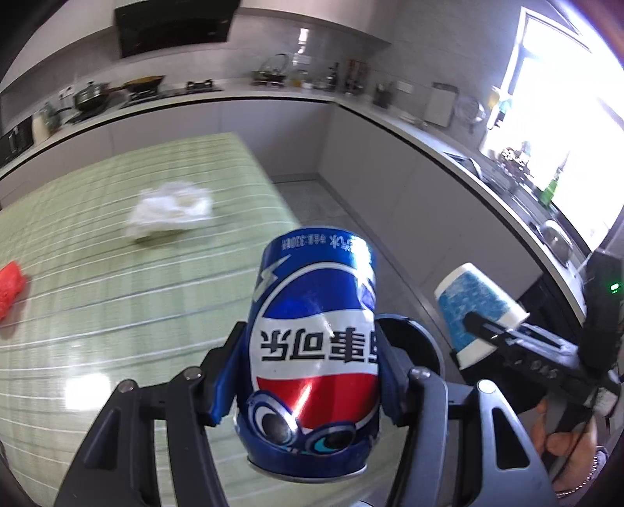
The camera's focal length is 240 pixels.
Distance of the kitchen counter at pixel column 272, row 92 from the lens? (in millimeters) No need to be exact.
Answer:
1305 mm
At what distance from the camera does the green striped table at pixel column 117, row 296 appear? (in millimeters) No need to be exact.
Answer:
194 mm
I'd like the distance from the camera to the blue Pepsi can at pixel column 312, row 350. (in millimeters) No need to be exact.
Answer:
81 mm
Work out how far the surface at column 315, row 352 is from the camera's viewpoint. (in millimeters) No need to be exact.
Answer:
80 mm
Which of the surface at column 165, row 134 or the surface at column 338, row 385 is the shorter distance from the camera?
Answer:
the surface at column 338, row 385
Tell me the distance between the camera and the surface at column 278, row 67. (in millimeters) No need to be exact.
Answer:
1467 mm
how far away is the surface at column 160, row 204 from the camera in this shot
(in millimeters) No need to be exact.
Answer:
225 mm
Find which of the surface at column 232, row 354 and the surface at column 295, row 192 lies farther from the camera.
Answer:
the surface at column 295, row 192
